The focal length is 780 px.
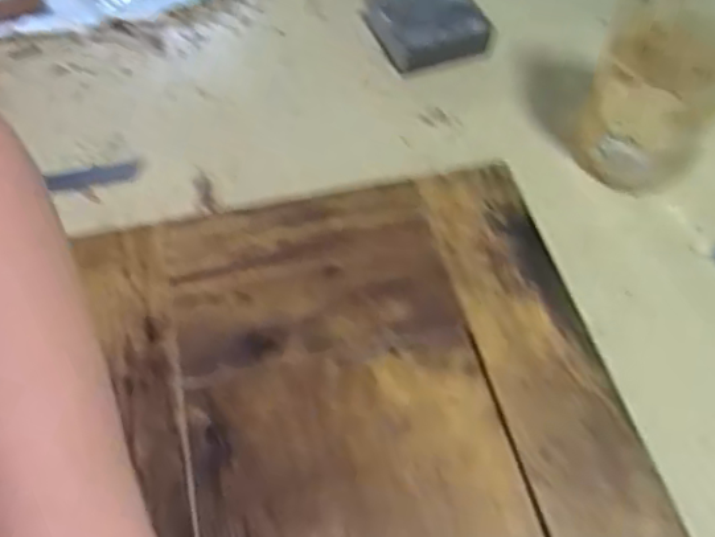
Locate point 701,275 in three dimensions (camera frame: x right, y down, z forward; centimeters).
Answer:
(20.2, 0.3, 46.5)

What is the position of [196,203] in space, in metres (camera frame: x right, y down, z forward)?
(-0.102, -0.042, 0.487)

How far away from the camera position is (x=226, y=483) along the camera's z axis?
376 mm

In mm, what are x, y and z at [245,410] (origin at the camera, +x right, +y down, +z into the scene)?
(-56, 70, 391)

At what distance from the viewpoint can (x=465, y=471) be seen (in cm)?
38.1

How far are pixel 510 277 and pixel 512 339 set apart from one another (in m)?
0.040

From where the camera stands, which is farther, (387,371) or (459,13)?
(459,13)

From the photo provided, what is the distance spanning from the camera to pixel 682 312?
45.4 cm

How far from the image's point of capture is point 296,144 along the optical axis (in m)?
0.510

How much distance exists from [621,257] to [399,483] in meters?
0.203

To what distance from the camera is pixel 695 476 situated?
0.400m

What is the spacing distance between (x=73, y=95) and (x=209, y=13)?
123 millimetres

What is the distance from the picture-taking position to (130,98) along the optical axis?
53.2 centimetres

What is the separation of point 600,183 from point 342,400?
226 millimetres

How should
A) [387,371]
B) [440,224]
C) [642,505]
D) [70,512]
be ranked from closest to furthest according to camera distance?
[70,512], [642,505], [387,371], [440,224]

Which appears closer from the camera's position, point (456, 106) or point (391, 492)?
point (391, 492)

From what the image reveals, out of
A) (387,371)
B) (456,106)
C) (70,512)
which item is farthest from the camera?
(456,106)

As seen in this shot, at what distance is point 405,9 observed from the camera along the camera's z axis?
0.554 m

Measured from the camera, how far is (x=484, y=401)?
0.402m

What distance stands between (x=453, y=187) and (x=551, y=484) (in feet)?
0.600

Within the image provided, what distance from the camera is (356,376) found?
0.406 metres

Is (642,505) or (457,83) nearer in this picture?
(642,505)

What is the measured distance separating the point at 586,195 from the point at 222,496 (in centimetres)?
28.9
